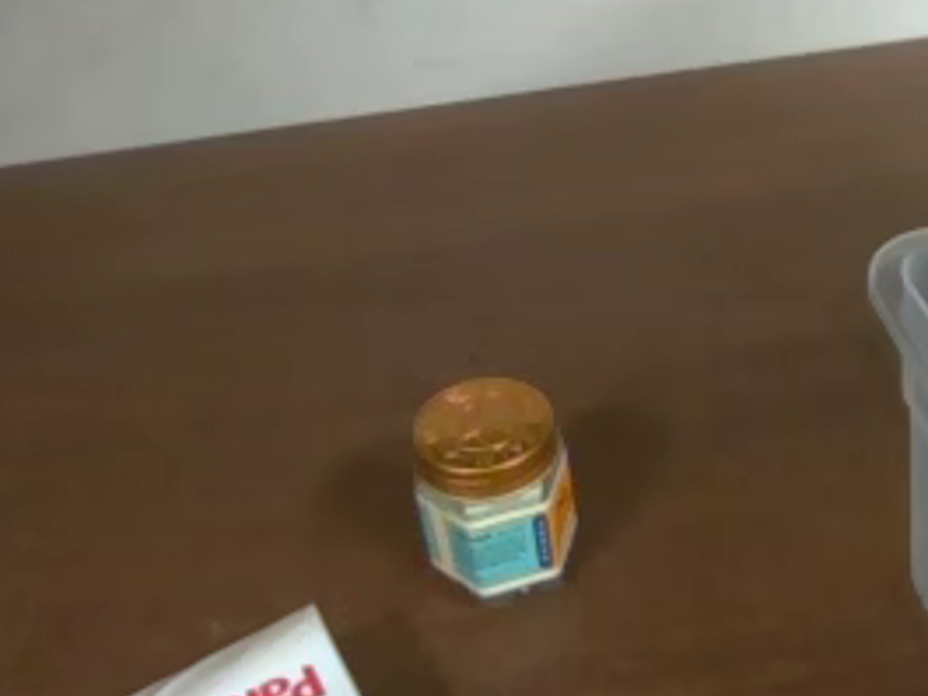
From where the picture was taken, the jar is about twelve inches away.
